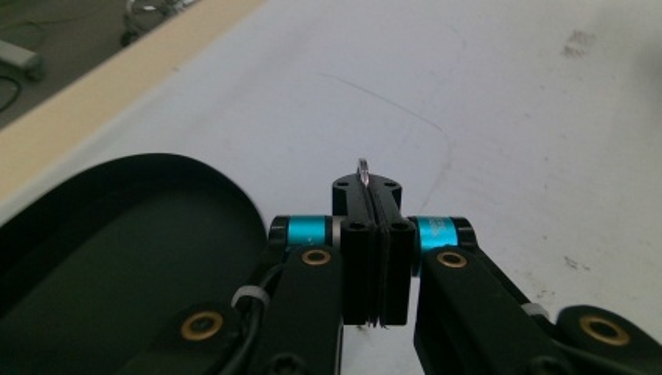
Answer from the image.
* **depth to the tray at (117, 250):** 21.4 centimetres
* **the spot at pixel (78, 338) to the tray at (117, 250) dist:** 5.1 centimetres
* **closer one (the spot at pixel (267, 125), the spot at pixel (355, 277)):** the spot at pixel (355, 277)
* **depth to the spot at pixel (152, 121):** 26.8 centimetres
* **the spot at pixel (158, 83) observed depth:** 29.2 centimetres
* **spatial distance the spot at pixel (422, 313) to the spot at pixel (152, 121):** 26.5 centimetres
